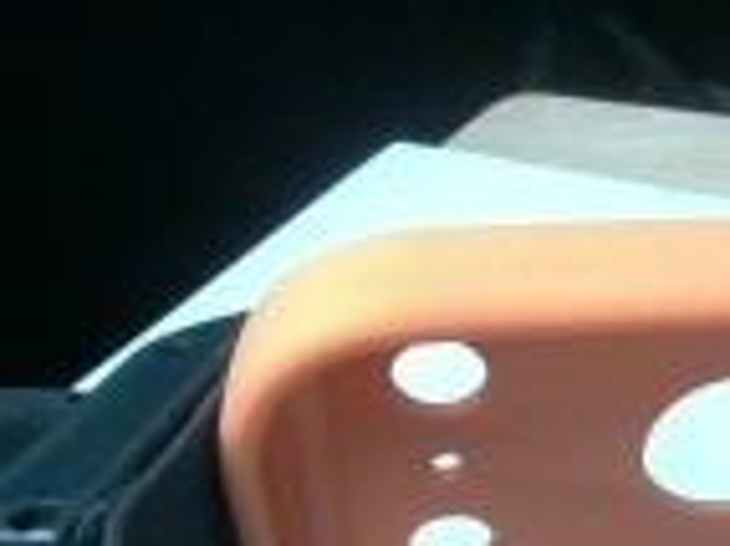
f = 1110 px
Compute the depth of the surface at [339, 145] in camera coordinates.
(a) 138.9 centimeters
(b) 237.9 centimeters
a

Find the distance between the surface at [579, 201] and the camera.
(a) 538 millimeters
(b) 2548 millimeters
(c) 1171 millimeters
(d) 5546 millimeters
a

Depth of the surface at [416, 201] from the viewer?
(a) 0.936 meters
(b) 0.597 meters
b

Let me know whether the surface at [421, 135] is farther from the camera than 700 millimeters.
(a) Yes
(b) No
a

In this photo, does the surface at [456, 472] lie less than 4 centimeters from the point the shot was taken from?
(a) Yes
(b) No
b

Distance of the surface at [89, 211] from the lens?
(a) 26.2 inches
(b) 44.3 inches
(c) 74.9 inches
b

